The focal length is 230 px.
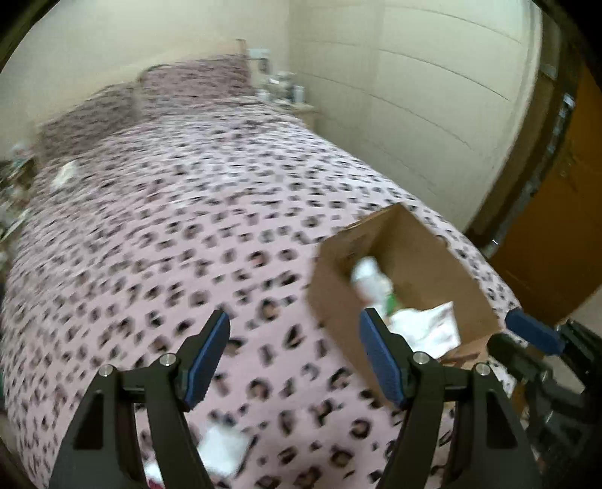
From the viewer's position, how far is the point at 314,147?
74.5 cm

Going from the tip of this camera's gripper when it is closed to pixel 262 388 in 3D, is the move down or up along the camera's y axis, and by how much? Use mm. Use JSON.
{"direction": "down", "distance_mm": 161}

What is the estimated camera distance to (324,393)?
29.4 cm

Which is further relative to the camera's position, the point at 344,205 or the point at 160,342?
the point at 344,205

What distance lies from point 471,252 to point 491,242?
1.124 m

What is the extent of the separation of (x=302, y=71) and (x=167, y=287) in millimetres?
1787

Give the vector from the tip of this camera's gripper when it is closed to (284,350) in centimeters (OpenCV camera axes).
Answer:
(-1.5, 11.3, 19.4)

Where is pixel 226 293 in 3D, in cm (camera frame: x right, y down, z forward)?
(-11.7, 7.2, 37.9)

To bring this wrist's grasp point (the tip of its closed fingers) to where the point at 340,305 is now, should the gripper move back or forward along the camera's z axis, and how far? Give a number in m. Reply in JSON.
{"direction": "forward", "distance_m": 0.127}

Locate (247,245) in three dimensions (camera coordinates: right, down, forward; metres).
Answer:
(-0.092, -0.011, 0.446)

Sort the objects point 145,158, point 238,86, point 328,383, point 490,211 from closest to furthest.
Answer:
1. point 328,383
2. point 145,158
3. point 490,211
4. point 238,86

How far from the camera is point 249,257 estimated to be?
428 millimetres

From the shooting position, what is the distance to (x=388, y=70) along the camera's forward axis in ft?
2.814

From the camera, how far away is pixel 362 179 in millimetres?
622

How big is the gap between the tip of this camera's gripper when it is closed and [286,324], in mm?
232

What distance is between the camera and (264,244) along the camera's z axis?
44.8 cm

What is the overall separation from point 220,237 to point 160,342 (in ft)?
0.784

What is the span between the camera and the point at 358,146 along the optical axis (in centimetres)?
134.3

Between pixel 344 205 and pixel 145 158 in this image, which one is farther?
pixel 145 158

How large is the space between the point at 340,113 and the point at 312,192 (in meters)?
1.112

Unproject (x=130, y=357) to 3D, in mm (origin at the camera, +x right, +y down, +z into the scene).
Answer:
(-280, 180, 290)

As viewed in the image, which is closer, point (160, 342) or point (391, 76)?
point (160, 342)

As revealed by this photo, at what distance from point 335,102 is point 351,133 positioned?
0.256 metres

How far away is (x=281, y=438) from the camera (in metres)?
0.248

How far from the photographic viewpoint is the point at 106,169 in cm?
67.5

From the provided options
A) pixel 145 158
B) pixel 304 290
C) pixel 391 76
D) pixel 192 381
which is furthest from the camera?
pixel 391 76

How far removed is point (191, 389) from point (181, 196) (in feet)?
1.921
